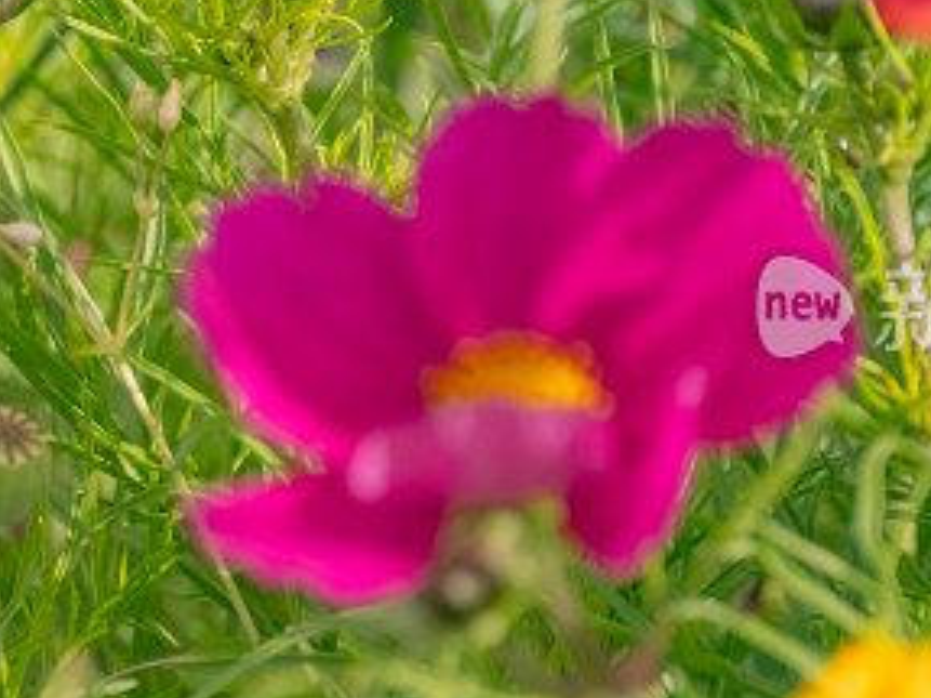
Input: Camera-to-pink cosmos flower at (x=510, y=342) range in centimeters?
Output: roughly 45.3 cm
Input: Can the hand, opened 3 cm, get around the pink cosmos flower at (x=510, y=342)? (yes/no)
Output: no
